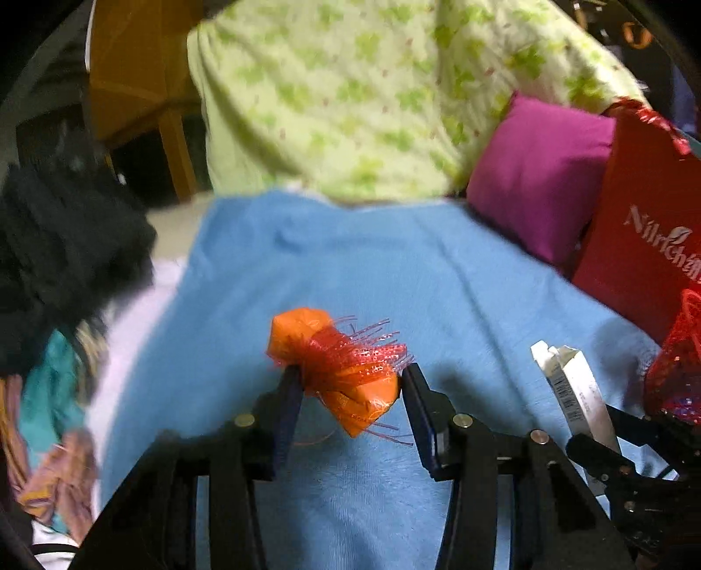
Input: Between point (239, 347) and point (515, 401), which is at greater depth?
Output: point (239, 347)
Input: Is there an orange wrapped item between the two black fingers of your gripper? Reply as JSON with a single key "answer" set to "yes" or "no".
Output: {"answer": "yes"}
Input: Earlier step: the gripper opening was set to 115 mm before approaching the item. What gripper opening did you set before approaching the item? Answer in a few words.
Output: 115 mm
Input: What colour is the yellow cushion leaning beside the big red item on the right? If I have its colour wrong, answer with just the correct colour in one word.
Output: Purple
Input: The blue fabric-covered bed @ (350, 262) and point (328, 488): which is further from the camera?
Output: the blue fabric-covered bed @ (350, 262)
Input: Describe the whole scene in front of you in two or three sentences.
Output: My black gripper is over a surface covered with blue fabric, with a shiny orange wrapped item between its fingers. A cushion and a large red bag or box are on the right, with a small white box in front of them. Piled clothes lie on the left, and a pale green patterned cloth hangs at the back.
